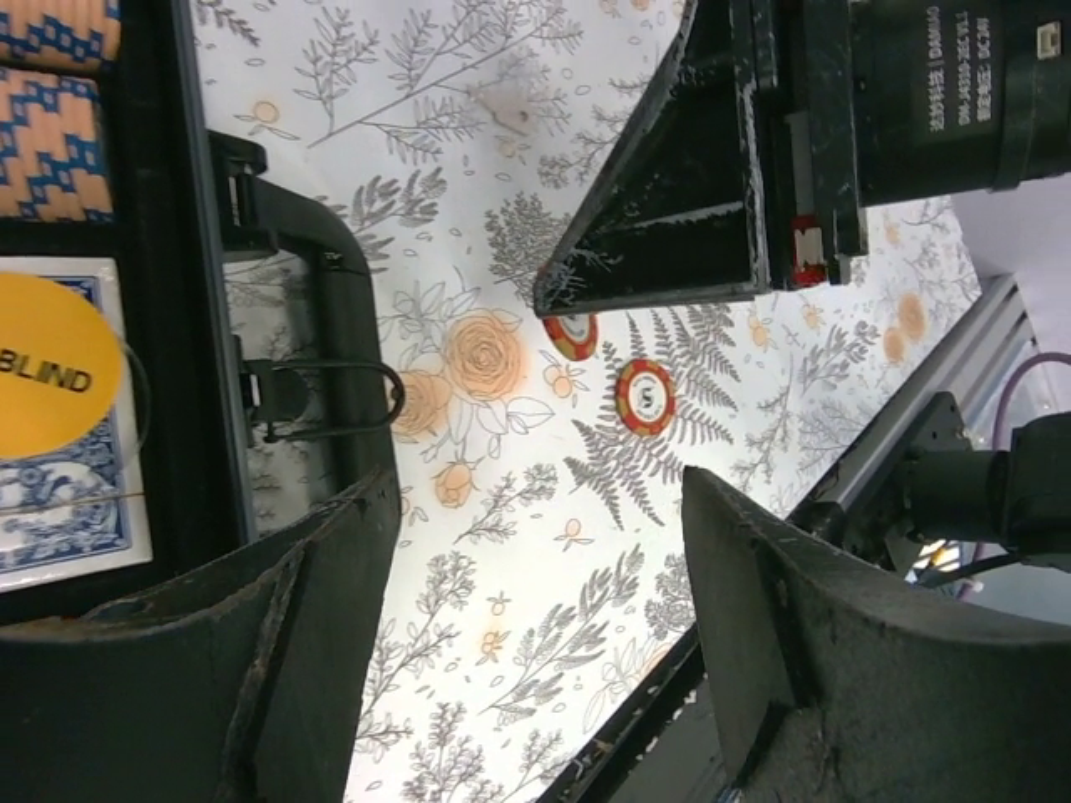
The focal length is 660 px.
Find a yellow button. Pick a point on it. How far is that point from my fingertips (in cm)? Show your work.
Where the fingertips would meet: pixel (536, 490), depth ≈ 14.9 cm
Yellow button: pixel (61, 352), depth ≈ 17.1 cm
Ahead = object depth - fingertip depth = 17.1 - 14.9 = 2.2 cm
Right of the fingertips ≈ -12.6 cm
Down from the fingertips ≈ -3.3 cm
Straight-line distance = √(ahead² + right² + down²) = √(2.2² + (-12.6)² + (-3.3)²) = 13.2 cm
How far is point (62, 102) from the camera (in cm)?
17.1
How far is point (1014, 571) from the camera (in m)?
0.572
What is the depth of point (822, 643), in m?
0.075
